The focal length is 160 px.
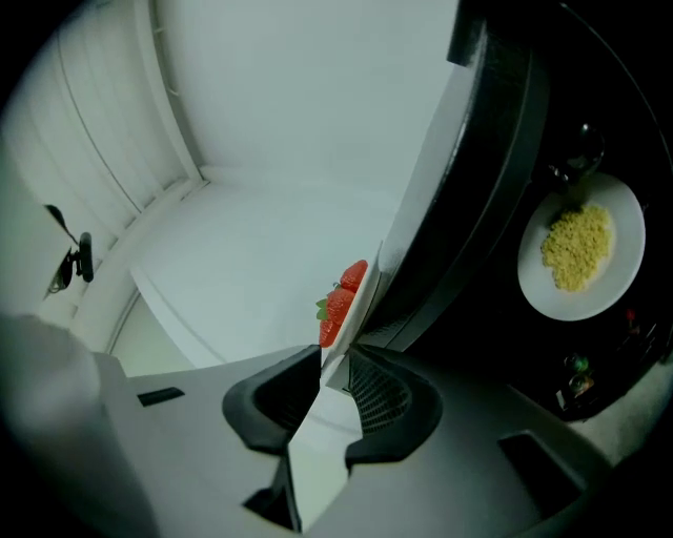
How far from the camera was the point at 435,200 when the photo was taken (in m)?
0.065

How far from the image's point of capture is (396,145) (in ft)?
1.733

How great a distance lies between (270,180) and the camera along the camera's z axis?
91.4cm

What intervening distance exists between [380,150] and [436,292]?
0.721 m

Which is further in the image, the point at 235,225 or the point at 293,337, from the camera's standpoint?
the point at 235,225

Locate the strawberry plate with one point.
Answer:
[363, 305]

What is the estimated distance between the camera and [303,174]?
2.656ft

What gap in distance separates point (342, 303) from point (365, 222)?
30.31 inches

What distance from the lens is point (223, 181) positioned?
1084 millimetres

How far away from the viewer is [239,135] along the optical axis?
730 millimetres

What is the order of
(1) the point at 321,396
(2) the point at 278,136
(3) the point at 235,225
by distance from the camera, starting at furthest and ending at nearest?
(3) the point at 235,225 > (2) the point at 278,136 > (1) the point at 321,396

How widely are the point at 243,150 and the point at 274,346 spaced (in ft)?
3.830

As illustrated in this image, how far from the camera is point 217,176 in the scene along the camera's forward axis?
1065 mm

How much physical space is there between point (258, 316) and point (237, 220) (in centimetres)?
64.3

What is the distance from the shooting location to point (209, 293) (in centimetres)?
63.6

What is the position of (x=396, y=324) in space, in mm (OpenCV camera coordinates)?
(41, 39, 103)

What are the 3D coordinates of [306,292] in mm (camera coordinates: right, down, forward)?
(-128, 101, 649)

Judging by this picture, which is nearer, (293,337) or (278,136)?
(293,337)

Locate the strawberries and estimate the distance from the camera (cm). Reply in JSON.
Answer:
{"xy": [342, 301], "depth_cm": 14.2}
